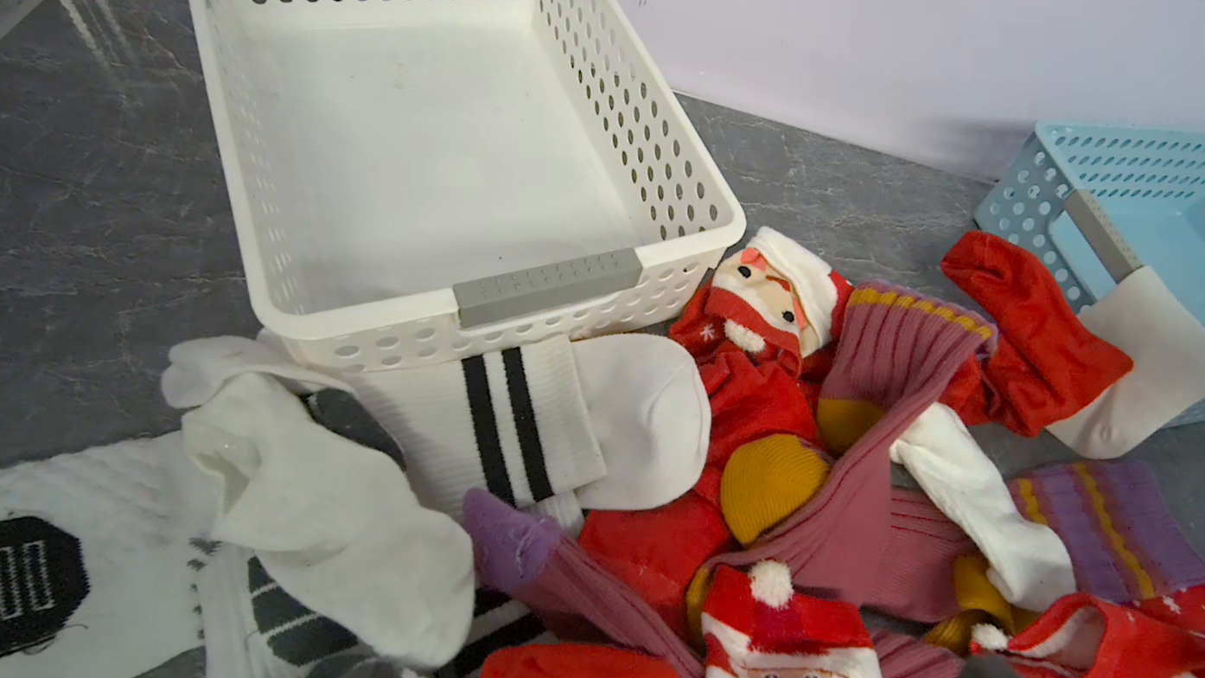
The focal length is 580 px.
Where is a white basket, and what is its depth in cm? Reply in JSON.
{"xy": [481, 194], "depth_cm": 35.5}
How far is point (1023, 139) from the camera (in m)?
0.521
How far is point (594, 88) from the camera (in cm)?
38.5
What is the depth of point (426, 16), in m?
0.407
